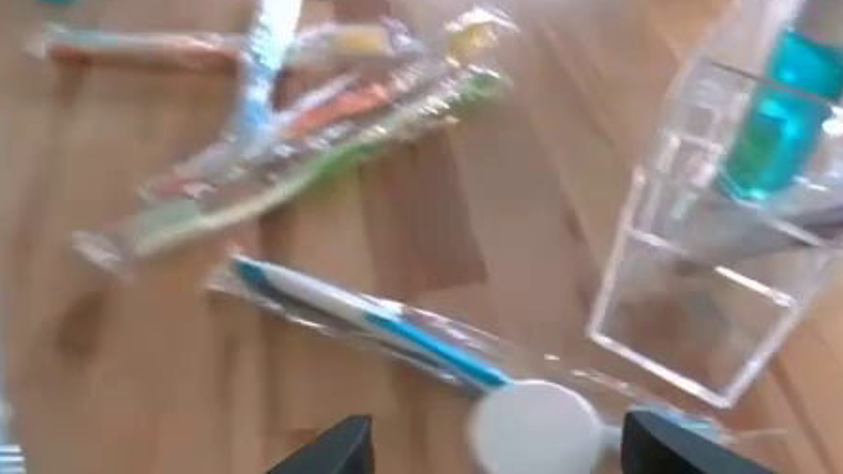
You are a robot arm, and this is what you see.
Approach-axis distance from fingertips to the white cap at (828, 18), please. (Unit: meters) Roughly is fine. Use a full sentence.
The axial distance from the jaws to the white cap at (828, 18) is 0.12 m.
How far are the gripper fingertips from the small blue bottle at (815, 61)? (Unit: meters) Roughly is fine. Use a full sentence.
From the end effector fingertips to the small blue bottle at (815, 61) it is 0.17 m.
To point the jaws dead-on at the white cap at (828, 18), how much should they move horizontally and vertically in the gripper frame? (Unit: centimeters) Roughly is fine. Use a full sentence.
The sideways and vertical offset from the gripper's axis to the white cap at (828, 18) is 11 cm right and 8 cm up.
